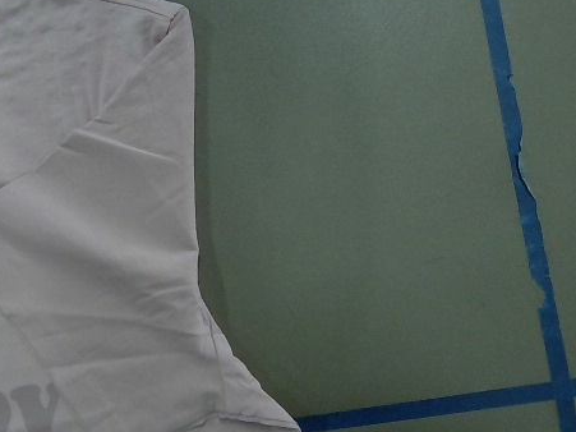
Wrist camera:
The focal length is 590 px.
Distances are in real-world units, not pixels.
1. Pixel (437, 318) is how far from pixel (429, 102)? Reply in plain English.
The distance separating pixel (429, 102) and pixel (437, 318) is roughly 123 mm.
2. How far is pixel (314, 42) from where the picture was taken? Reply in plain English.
The distance from the camera to pixel (314, 42) is 347 mm.
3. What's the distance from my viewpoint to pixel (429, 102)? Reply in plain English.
The z-distance from the camera to pixel (429, 102) is 341 mm.
